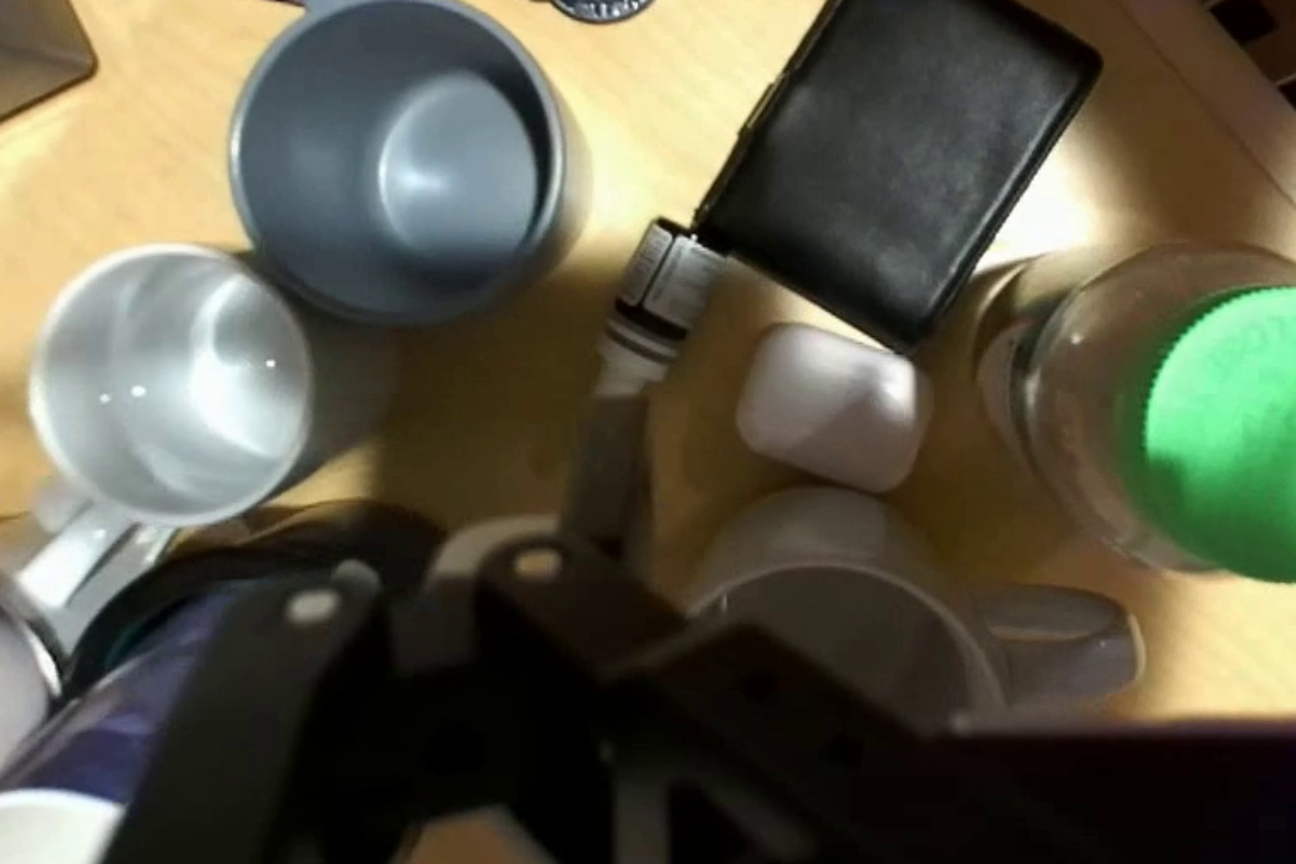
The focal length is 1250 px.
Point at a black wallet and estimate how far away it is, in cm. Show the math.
Location: (911, 116)
Edges: (784, 71), (1004, 214)
Size in pixels = √((1004 − 784)² + (214 − 71)²) = 262 px
Real size ≈ 8.0 cm
Distance = focal length × real size ÷ size in pixels = 1250 × 8.0 ÷ 262 = 38.2 cm
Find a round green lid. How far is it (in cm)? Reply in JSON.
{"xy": [1281, 351], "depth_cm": 19.6}
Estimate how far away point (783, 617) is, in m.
0.297
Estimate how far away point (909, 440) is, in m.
0.401
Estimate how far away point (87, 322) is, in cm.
34.1
